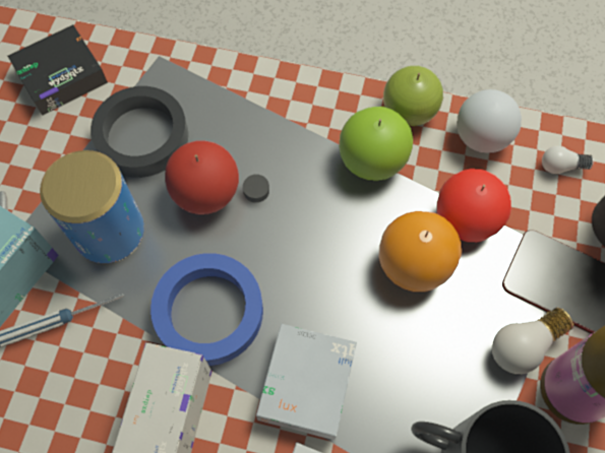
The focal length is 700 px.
If I'm looking through this camera, how far away is the screwdriver at (41, 324)? Use a full sentence. In this image, the depth of the screwdriver at (41, 324) is roughly 67.1 cm.
I want to know how far the bulb at (529, 340) is from the camera. Use a full sentence. From where the picture was taken, the bulb at (529, 340) is about 63.5 cm away.
I want to know how far the box at (164, 408) is from the camera. Use a full sentence. The z-distance from the camera to the box at (164, 408) is 58.3 cm.
